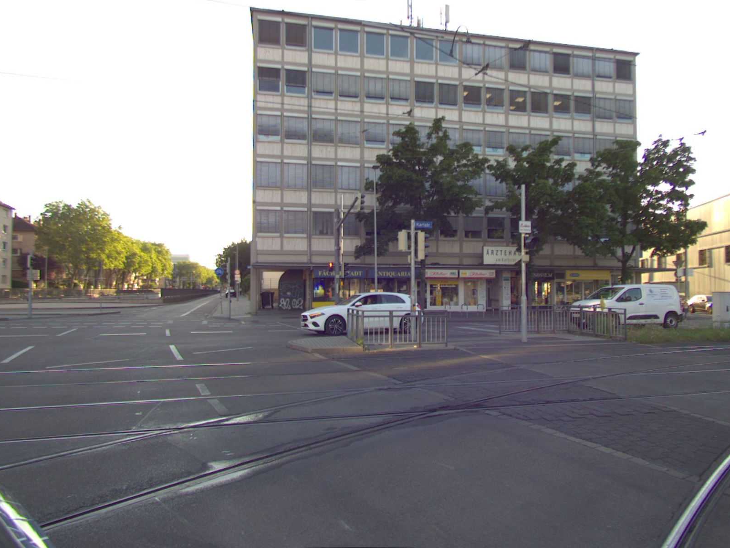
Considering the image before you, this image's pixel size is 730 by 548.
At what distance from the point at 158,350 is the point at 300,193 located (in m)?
20.2

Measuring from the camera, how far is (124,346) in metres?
12.2

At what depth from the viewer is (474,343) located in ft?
42.9

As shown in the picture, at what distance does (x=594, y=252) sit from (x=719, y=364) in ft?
61.7

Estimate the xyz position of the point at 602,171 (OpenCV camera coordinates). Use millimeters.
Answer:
(18105, -7640, 34856)

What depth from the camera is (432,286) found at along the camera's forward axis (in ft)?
104

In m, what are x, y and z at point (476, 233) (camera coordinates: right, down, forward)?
(8.24, -2.96, 33.81)

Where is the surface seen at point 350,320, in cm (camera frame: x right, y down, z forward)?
(-43, 130, 1306)

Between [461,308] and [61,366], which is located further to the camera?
[461,308]

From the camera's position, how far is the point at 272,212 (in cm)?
2981

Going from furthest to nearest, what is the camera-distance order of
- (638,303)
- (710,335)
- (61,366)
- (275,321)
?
(275,321) → (638,303) → (710,335) → (61,366)

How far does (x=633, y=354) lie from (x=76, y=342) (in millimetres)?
15145

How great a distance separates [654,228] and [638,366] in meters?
21.3

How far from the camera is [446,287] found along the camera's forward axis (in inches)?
1265

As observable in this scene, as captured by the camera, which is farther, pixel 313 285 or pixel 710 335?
pixel 313 285

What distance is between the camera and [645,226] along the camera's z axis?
3173 cm

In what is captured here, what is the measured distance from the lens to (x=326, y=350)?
10.8 metres

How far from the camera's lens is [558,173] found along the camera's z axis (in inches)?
1041

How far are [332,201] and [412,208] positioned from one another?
5.60 meters

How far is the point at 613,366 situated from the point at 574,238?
20.9 metres

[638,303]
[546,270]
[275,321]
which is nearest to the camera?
[638,303]

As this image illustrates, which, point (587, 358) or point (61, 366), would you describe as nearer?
point (61, 366)

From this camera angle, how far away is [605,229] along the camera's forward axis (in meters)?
28.4
